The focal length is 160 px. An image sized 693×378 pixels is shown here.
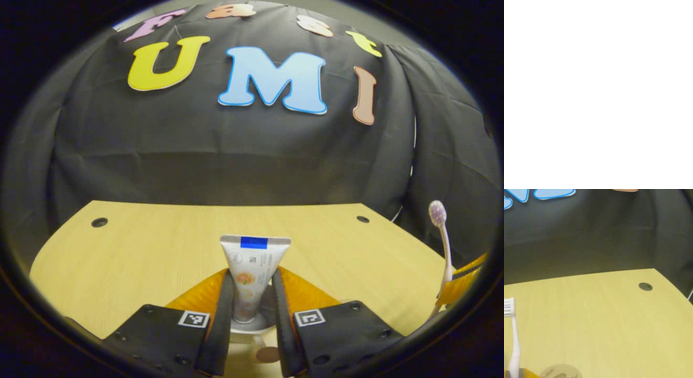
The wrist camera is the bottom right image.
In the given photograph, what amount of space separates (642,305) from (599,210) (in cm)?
40.2

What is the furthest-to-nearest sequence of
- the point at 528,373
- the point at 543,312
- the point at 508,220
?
the point at 508,220, the point at 543,312, the point at 528,373

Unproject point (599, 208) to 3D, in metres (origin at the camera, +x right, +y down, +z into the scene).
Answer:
(0.047, -0.322, 0.556)

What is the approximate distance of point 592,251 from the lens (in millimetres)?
643

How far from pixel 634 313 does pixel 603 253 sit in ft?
1.018

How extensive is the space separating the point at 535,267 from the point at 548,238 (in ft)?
0.519

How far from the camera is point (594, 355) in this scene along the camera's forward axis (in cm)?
31.2

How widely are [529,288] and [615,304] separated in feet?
1.149

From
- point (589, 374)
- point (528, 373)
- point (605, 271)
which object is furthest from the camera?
point (605, 271)

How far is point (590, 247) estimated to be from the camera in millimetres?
632

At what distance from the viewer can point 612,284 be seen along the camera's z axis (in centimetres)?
61.1

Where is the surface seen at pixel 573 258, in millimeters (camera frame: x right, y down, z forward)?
(-97, -116, 641)

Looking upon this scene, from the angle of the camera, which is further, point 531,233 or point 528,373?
point 531,233

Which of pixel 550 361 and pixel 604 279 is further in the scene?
pixel 604 279

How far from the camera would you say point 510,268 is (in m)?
0.603

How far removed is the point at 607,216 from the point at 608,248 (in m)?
0.149

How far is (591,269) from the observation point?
0.680 meters

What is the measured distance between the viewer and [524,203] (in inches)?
19.47

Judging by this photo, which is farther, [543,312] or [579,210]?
[579,210]

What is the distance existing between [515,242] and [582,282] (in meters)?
0.329

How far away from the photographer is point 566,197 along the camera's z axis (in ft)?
1.684

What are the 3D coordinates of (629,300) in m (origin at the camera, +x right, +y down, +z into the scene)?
(0.109, 0.056, 0.526)

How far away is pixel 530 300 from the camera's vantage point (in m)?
0.509
